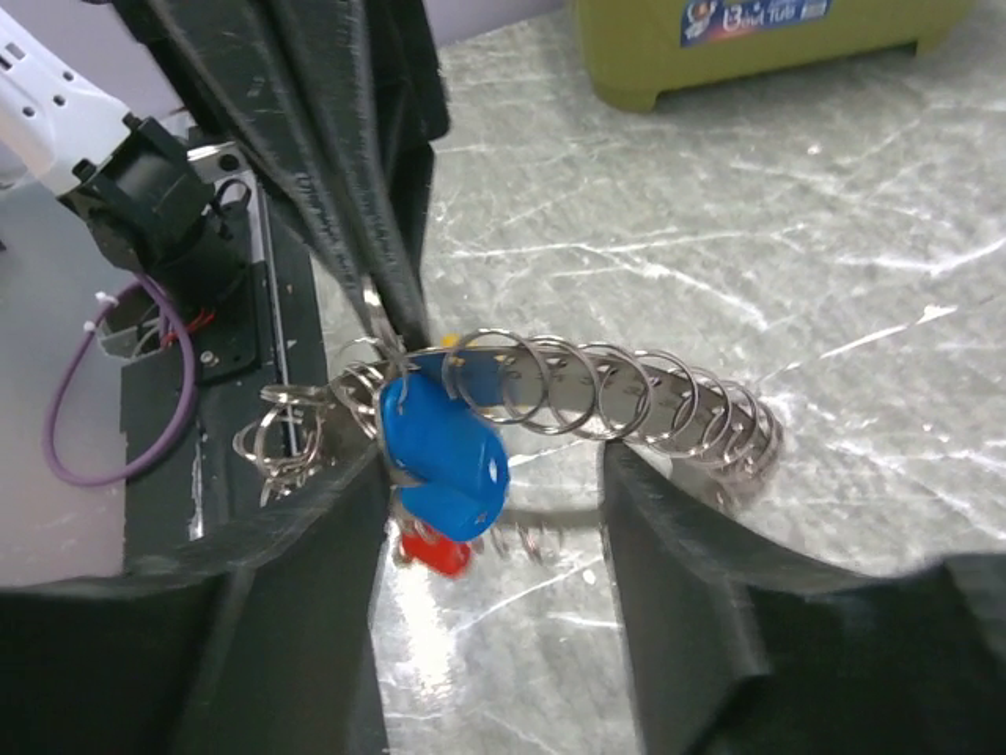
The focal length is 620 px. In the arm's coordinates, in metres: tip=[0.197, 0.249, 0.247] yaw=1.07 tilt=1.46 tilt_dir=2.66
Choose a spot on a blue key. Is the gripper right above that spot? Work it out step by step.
Blue key: at (445, 456)
Going straight down, the gripper lands at: (492, 451)
Error right in the picture ~ -0.009 m
Error up in the picture ~ -0.005 m
Picture right, in the arm's axes = (cos(yaw), sin(yaw)) = (cos(1.07), sin(1.07)) = (0.480, 0.877)
Picture up, in the arm's axes = (-sin(yaw), cos(yaw)) = (-0.877, 0.480)
Move = error right * picture right + error up * picture up = -0.009 * (0.480, 0.877) + (-0.005) * (-0.877, 0.480) = (0.000, -0.010) m
New position = tip + move = (0.197, 0.249) + (0.000, -0.010) = (0.197, 0.239) m
Distance to move = sqrt(0.000**2 + (-0.010)**2) = 0.010 m
Lined up (within 0.02 m)? 0.010 < 0.02, so yes
